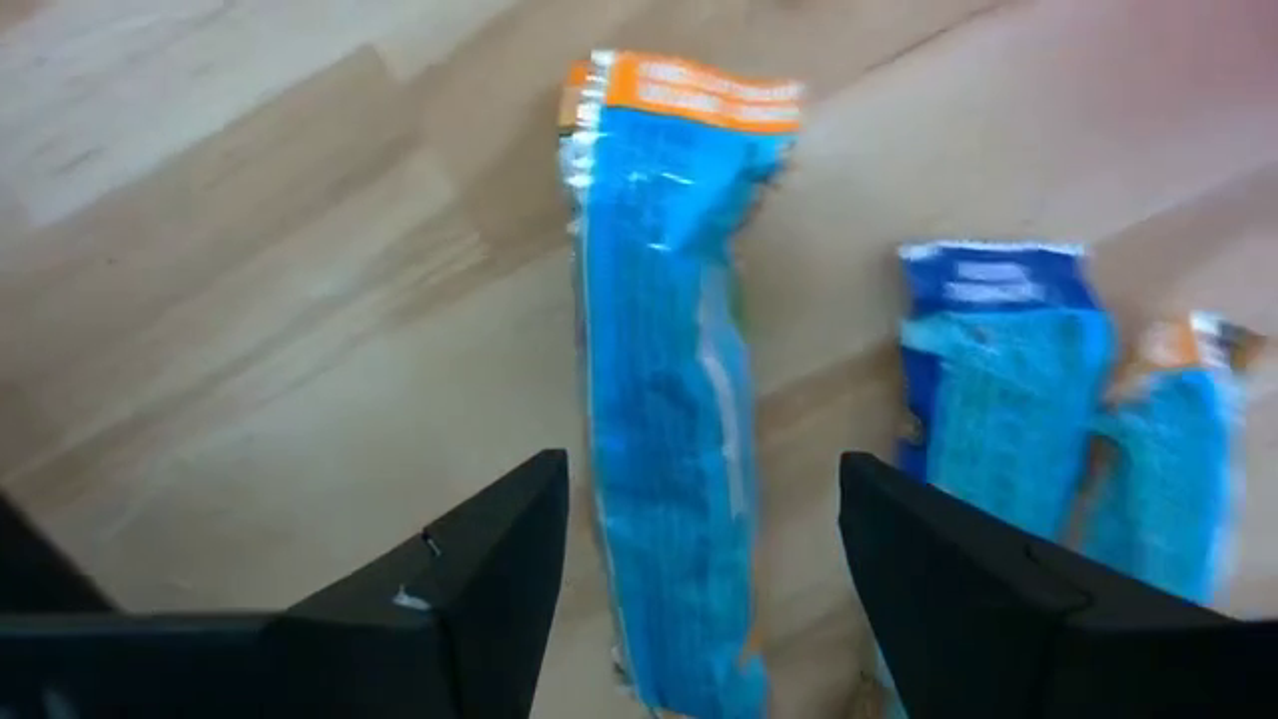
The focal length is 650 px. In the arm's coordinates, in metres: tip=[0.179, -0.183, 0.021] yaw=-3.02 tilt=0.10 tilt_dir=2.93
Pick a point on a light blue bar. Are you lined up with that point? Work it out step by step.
Light blue bar: at (669, 380)
Going straight down, the gripper lands at: (704, 478)
Offset right in the picture ≈ -0.007 m
Offset up in the picture ≈ 0.020 m
Picture right, in the arm's axes = (cos(yaw), sin(yaw)) = (cos(-3.02), sin(-3.02)) = (-0.993, -0.121)
Picture up, in the arm's axes = (-sin(yaw), cos(yaw)) = (0.121, -0.993)
Move = offset right * picture right + offset up * picture up = -0.007 * (-0.993, -0.121) + 0.020 * (0.121, -0.993) = (0.009, -0.019) m
Target = tip + move = (0.179, -0.183) + (0.009, -0.019) = (0.188, -0.202) m
Distance to move = sqrt(0.009^2 + (-0.019)^2) = 0.021 m
Lined up (within 0.02 m)? 0.021 >= 0.02, so no
